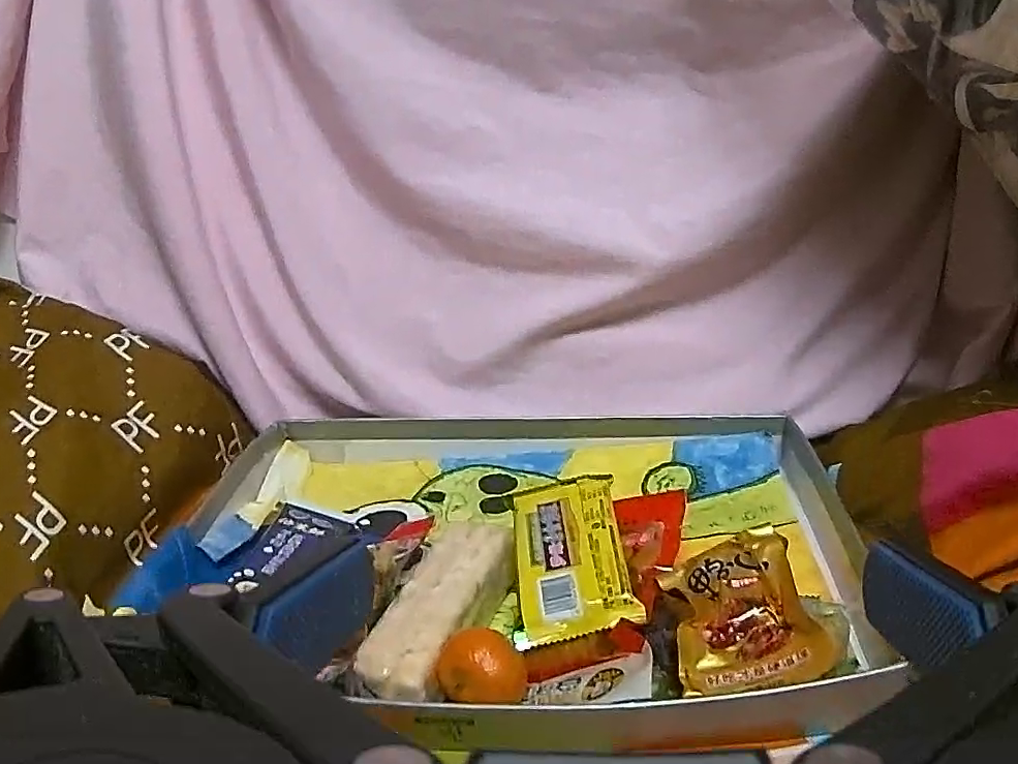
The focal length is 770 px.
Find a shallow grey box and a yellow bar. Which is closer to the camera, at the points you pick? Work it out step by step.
Shallow grey box: pixel (814, 516), depth ≈ 42.2 cm
Yellow bar: pixel (576, 556), depth ≈ 35.0 cm
Compare the depths: 35.0 < 42.2
Closer to the camera: yellow bar
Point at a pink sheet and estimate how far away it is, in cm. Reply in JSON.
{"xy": [450, 54], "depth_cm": 52.6}
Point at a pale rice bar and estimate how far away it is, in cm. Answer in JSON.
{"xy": [431, 597], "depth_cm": 32.7}
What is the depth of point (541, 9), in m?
0.517
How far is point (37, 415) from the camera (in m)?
0.352
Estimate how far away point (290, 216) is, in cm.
51.2
